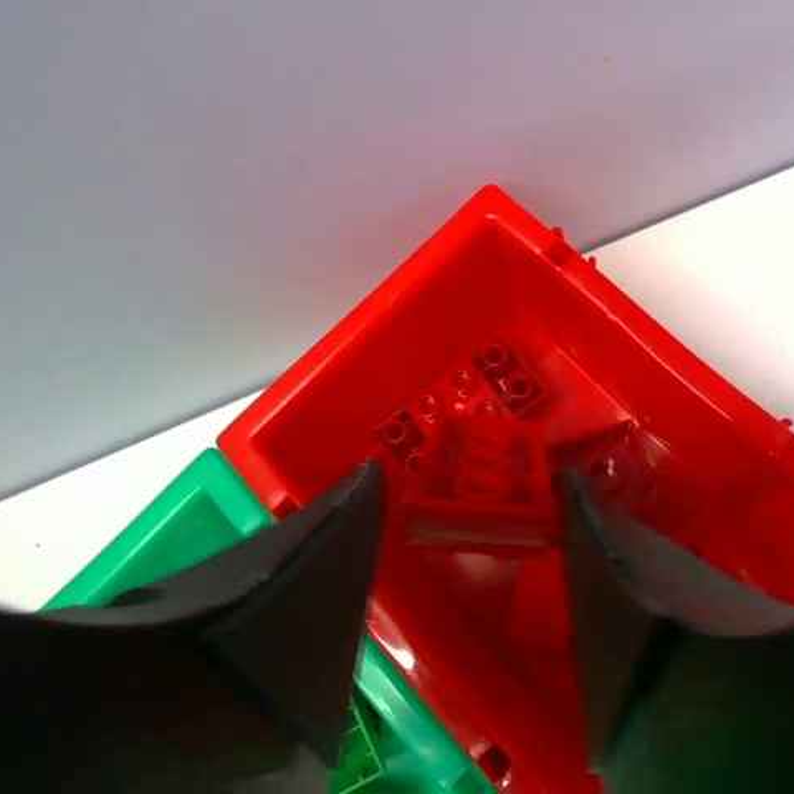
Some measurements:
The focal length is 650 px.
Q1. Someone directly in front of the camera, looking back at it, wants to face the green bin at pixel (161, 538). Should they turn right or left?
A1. Right.

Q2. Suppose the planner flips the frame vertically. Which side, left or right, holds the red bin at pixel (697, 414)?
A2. Right.

